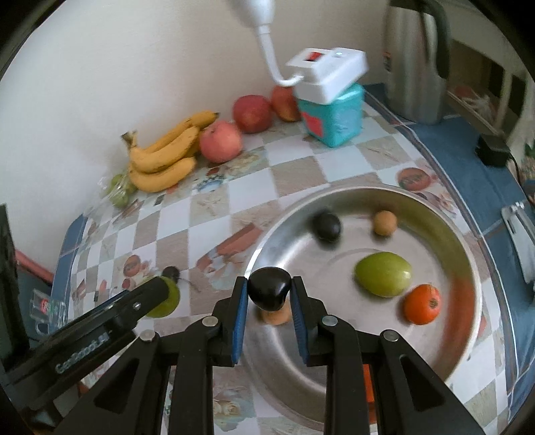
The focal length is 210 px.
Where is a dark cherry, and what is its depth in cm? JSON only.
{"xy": [268, 292], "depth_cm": 10.5}
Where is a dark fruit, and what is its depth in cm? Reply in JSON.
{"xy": [327, 227], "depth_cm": 19.6}
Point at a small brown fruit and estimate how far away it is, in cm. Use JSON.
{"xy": [385, 223], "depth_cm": 17.9}
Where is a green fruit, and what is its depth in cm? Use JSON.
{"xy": [383, 274], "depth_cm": 14.7}
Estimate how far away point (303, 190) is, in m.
0.250
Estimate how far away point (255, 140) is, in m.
0.339
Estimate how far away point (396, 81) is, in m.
0.227
